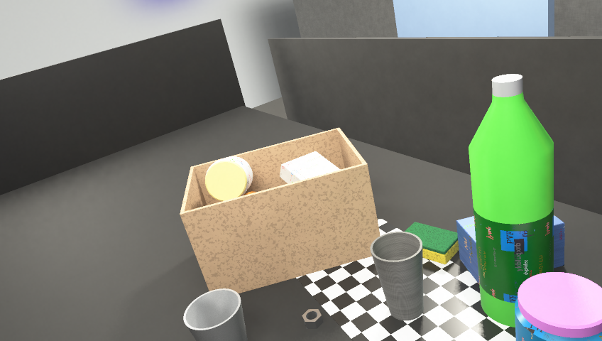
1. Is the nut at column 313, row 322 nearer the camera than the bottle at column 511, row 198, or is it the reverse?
the bottle
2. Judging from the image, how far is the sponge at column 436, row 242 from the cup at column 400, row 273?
6.7 inches
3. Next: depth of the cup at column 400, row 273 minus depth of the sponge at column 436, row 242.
-5.7 inches
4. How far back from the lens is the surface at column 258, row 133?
60.5 inches
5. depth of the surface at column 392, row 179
39.7 inches
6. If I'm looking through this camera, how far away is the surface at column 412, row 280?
23.1 inches
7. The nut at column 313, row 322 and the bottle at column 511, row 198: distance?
12.5 inches
